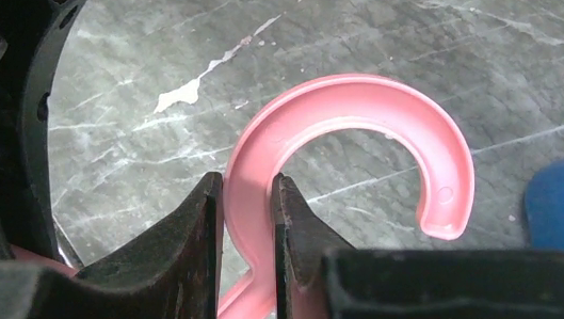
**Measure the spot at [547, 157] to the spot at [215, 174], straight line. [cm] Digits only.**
26.8

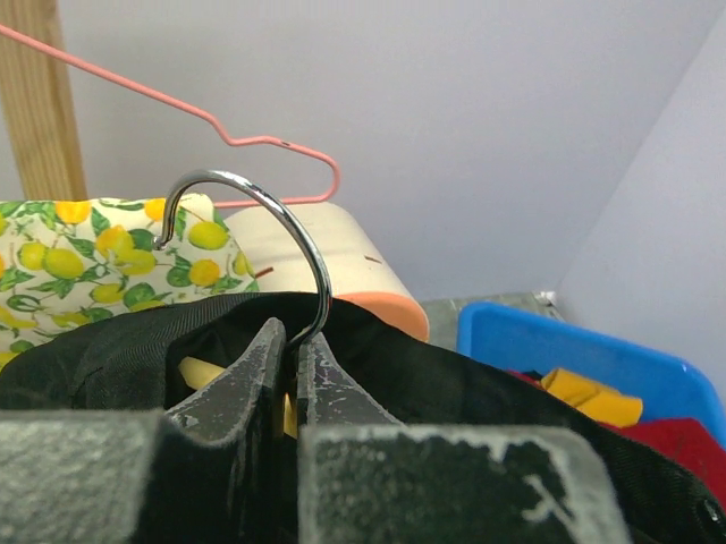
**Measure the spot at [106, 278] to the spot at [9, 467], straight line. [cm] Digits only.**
30.8

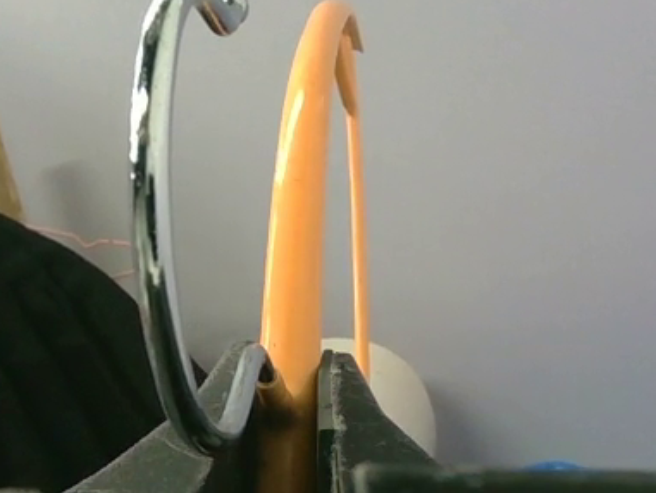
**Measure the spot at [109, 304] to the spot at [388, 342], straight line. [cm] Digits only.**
33.7

